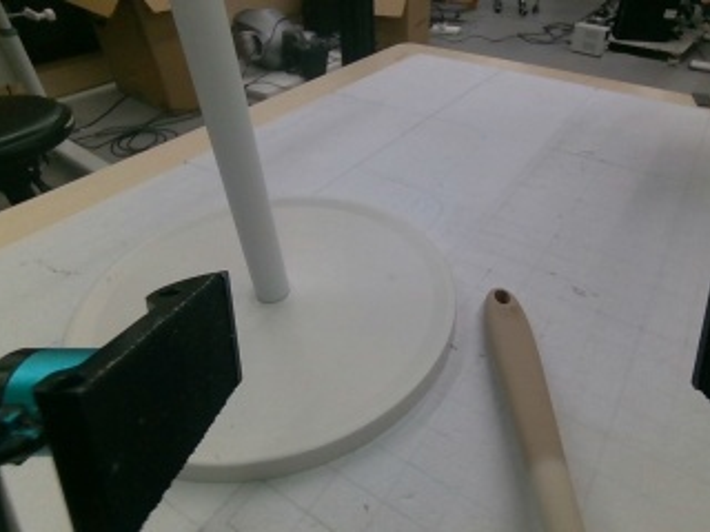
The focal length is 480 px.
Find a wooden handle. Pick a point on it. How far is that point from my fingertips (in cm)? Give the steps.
Where the fingertips would meet: pixel (458, 297), depth ~ 11.4 cm
Wooden handle: pixel (509, 338), depth ~ 24.7 cm
Forward = object depth - fingertip depth = 24.7 - 11.4 = 13.3 cm
Right of the fingertips ~ 3.7 cm
Down from the fingertips ~ 3.0 cm
Total distance = sqrt(forward**2 + right**2 + down**2) = sqrt(13.3**2 + 3.7**2 + 3.0**2) = 14.1 cm
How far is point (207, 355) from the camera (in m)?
0.079
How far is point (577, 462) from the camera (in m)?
0.212
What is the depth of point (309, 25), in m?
3.044
